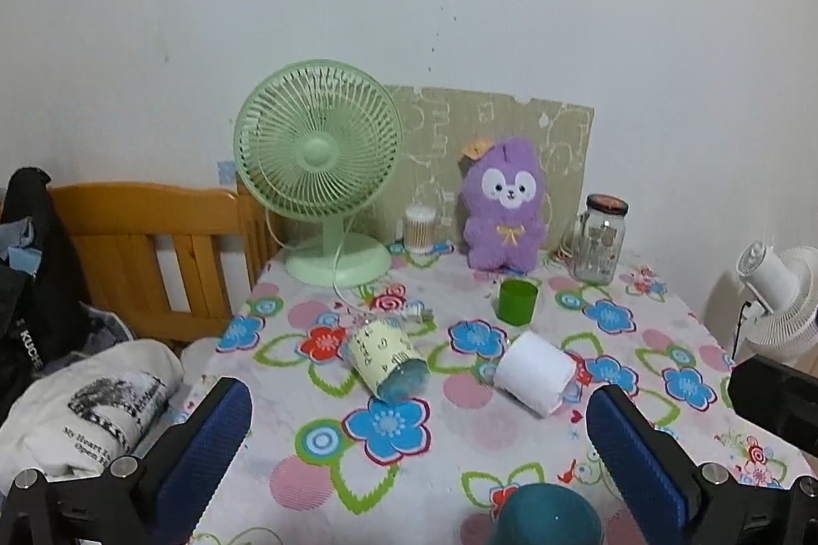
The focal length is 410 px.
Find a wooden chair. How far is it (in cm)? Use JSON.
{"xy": [147, 241], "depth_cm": 71.3}
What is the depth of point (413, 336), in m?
0.50
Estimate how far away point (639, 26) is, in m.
0.57
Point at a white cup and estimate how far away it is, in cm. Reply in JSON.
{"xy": [533, 380], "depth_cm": 36.9}
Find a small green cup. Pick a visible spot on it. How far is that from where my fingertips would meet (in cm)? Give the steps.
Where the fingertips would meet: at (415, 371), depth: about 13.1 cm
Small green cup: at (519, 300), depth: about 51.3 cm
Ahead = object depth - fingertip depth = 51.3 - 13.1 = 38.2 cm
Right of the fingertips: about 13.4 cm
Down from the fingertips: about 1.1 cm
Total distance = sqrt(ahead^2 + right^2 + down^2) = sqrt(38.2^2 + 13.4^2 + 1.1^2) = 40.5 cm
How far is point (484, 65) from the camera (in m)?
0.62
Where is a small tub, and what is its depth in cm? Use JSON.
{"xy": [421, 229], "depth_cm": 70.1}
